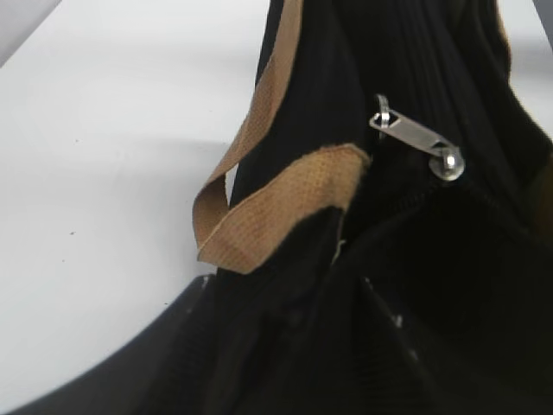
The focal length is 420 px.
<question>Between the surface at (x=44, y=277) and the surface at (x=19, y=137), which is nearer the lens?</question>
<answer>the surface at (x=44, y=277)</answer>
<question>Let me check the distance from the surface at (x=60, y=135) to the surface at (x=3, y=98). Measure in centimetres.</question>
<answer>8.5 cm</answer>
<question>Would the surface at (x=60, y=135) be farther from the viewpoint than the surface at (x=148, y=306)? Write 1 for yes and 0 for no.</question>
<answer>1</answer>
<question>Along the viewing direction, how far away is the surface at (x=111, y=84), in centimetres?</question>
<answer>39.7 cm</answer>
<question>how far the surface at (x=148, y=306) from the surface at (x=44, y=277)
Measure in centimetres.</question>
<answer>7.1 cm</answer>
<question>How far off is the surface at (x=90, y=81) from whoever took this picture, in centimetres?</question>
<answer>40.1 cm</answer>
